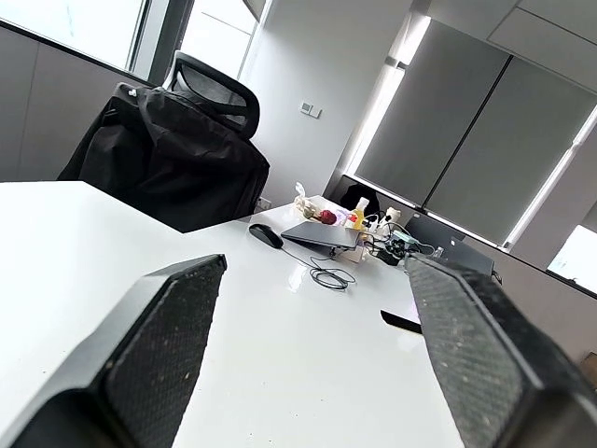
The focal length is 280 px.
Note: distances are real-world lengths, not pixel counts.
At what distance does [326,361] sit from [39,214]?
48.6 cm

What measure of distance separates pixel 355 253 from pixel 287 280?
41.3cm

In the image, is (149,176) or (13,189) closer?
(13,189)

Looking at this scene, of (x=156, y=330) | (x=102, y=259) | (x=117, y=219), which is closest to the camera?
(x=156, y=330)

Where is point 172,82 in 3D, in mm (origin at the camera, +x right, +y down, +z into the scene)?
(-408, -478, 848)

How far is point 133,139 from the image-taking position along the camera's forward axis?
779 mm

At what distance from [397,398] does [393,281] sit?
573 millimetres

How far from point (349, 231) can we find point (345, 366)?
66.9cm

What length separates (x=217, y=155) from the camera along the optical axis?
73.7cm

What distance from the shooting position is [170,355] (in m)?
0.07

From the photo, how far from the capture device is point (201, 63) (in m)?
0.78

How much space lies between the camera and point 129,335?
0.181ft

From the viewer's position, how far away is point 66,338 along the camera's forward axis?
0.905 ft

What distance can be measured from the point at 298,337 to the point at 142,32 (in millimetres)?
1781

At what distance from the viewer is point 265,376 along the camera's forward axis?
1.133ft

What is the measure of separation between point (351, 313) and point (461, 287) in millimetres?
560

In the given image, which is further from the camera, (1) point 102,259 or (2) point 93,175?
(2) point 93,175

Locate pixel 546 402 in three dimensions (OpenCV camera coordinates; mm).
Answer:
(37, 25, 44)

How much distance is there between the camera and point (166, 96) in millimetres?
744

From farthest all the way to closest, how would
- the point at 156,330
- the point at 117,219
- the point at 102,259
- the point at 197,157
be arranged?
the point at 197,157
the point at 117,219
the point at 102,259
the point at 156,330

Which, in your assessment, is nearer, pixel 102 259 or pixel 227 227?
pixel 102 259

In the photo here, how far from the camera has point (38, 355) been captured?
0.25 meters

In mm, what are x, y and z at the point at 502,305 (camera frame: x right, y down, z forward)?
(42, 14, 62)
